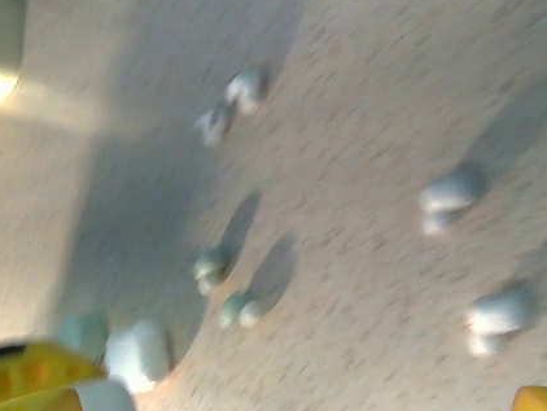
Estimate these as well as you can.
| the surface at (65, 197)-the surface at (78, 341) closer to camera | The surface at (78, 341) |
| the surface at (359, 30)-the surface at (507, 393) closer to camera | The surface at (507, 393) |
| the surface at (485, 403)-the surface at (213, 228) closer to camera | The surface at (485, 403) |
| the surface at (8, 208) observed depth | 59.2 cm |
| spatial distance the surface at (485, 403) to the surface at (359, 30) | 18.4 cm |
